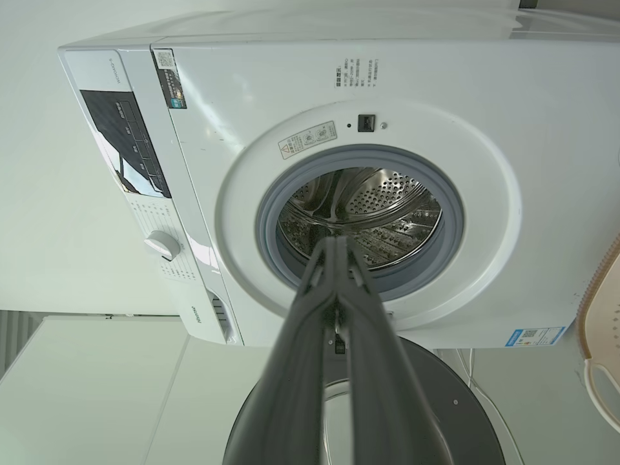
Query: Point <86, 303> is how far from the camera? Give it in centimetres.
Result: Around 158.7 cm.
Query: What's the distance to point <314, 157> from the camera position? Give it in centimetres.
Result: It's 45.1 cm away.
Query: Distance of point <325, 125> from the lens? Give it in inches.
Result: 16.3 in from the camera.
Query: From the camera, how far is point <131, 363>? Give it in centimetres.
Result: Somewhere near 140.6 cm.
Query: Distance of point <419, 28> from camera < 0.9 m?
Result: Yes
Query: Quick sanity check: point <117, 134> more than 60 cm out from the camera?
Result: No
